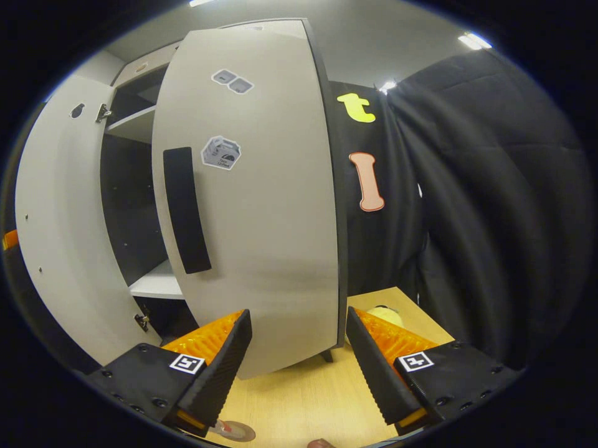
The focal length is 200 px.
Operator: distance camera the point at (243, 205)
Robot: 9.4in
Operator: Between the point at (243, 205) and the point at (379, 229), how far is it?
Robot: 29.4in
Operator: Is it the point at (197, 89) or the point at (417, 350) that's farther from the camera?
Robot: the point at (197, 89)
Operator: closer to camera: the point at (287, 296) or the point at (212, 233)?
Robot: the point at (212, 233)
